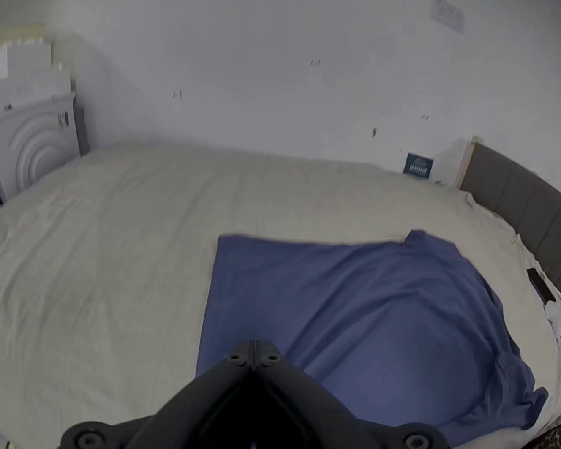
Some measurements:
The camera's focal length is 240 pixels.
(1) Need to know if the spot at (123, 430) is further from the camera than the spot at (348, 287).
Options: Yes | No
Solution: No
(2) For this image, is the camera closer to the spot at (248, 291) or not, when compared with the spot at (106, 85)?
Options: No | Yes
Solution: Yes
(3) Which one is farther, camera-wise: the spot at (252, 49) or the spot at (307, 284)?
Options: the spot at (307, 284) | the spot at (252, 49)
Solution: the spot at (252, 49)
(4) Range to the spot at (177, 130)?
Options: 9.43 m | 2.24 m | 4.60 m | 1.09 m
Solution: 1.09 m
